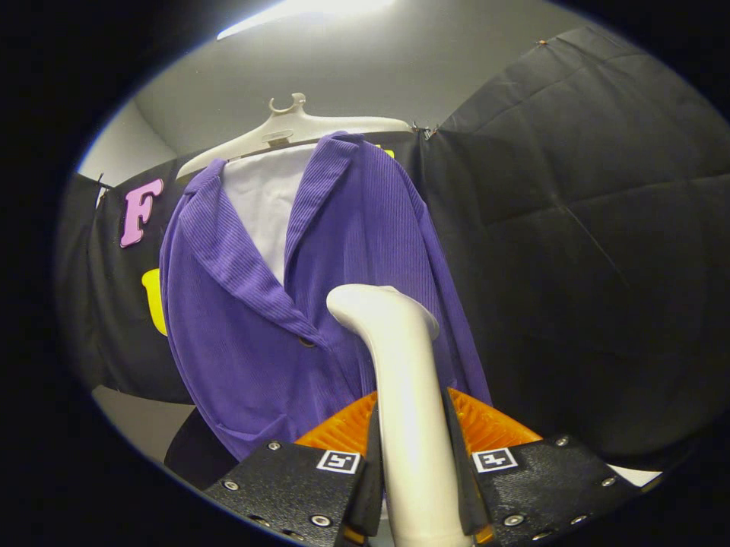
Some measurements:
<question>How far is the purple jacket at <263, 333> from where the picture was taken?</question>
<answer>24 cm</answer>
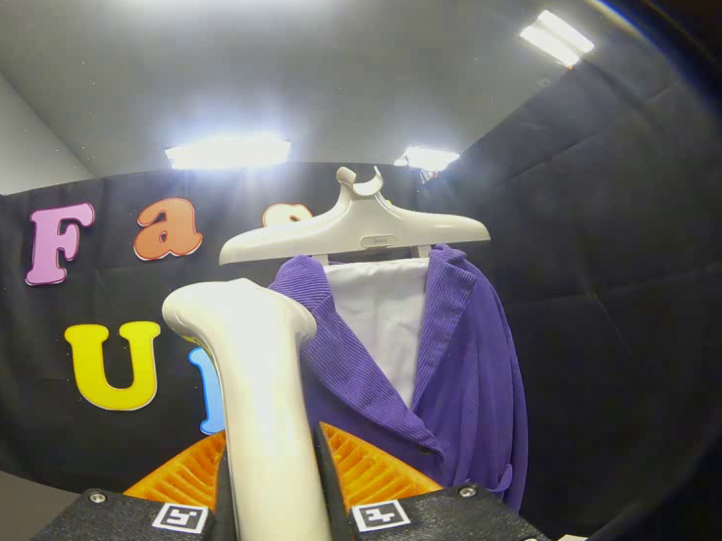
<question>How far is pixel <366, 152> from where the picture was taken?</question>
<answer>344 cm</answer>
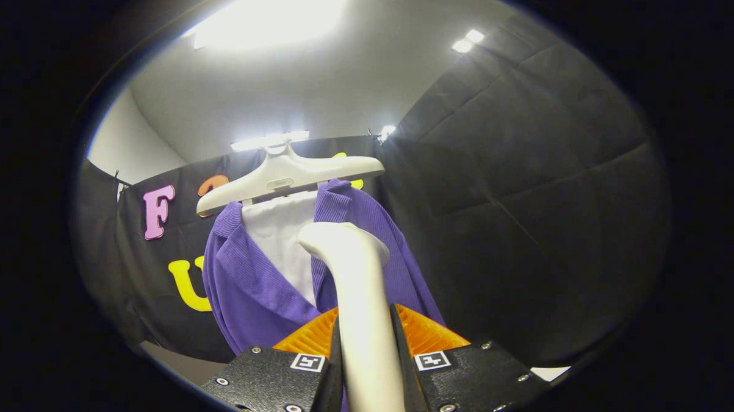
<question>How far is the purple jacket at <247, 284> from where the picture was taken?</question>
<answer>22 cm</answer>
